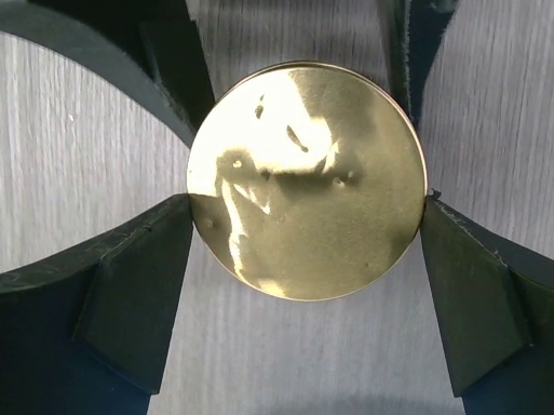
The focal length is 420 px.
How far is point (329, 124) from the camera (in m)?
0.138
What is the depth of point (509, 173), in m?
0.207
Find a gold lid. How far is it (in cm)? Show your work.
Pixel: (309, 181)
Edges: (223, 97), (391, 266)
Span in the image = √((391 − 223)² + (266 − 97)²) = 238 px
Real span ≈ 8.0 cm
Distance from the camera = focal length × real span ÷ span in the image = 420 × 8.0 ÷ 238 = 14.1 cm
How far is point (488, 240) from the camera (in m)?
0.103
